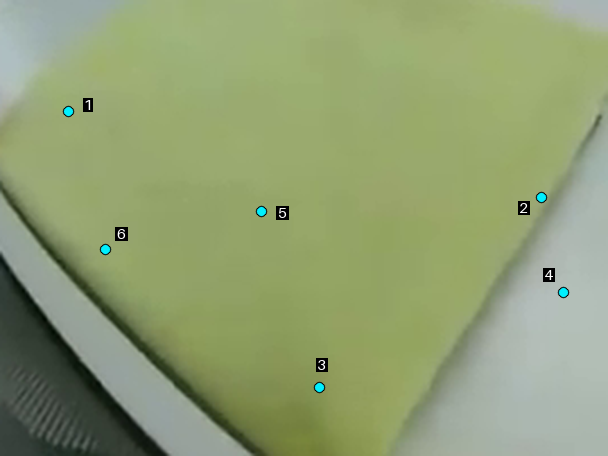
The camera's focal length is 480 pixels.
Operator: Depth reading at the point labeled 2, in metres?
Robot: 0.135
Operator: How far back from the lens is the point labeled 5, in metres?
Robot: 0.166
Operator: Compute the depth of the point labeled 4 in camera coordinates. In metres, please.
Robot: 0.122
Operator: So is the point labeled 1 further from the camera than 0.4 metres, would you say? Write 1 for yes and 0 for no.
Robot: 0
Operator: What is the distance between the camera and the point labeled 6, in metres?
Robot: 0.191
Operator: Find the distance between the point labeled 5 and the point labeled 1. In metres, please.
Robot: 0.194
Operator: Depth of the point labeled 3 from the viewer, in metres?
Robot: 0.123
